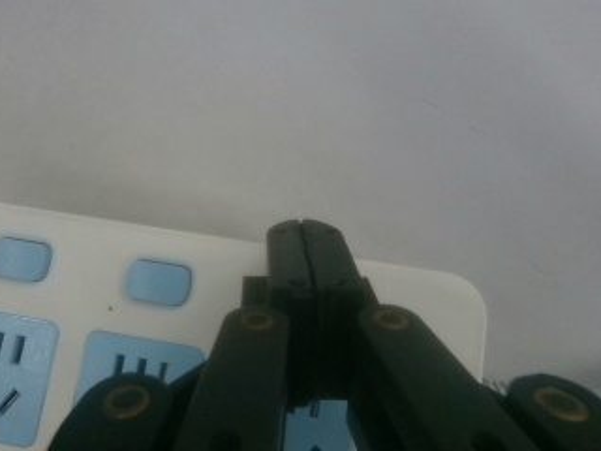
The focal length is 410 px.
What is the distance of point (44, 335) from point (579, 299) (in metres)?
0.17

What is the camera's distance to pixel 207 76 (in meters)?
0.15

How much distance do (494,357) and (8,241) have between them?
158 millimetres

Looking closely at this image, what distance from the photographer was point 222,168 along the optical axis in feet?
0.48

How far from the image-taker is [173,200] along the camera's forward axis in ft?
0.48

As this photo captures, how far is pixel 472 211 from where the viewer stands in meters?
0.15

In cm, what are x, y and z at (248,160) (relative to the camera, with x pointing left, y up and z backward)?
(1.9, 2.4, -14.8)

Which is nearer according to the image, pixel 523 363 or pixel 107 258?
pixel 107 258

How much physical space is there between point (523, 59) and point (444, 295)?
101 millimetres

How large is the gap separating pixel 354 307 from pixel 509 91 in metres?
0.12

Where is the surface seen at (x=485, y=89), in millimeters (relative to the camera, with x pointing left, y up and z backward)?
(-68, 50, -156)

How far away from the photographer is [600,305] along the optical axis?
0.15m

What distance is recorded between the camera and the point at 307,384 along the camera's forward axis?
0.08 meters

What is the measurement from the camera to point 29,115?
0.15 metres

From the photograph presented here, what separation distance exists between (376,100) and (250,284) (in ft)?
0.32

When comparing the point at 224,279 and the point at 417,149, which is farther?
the point at 417,149

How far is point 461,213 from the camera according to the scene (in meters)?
0.15

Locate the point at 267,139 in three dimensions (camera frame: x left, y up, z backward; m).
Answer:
(0.012, 0.031, -0.150)

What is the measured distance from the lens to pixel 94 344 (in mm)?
109

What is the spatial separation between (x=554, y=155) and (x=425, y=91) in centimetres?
5.1
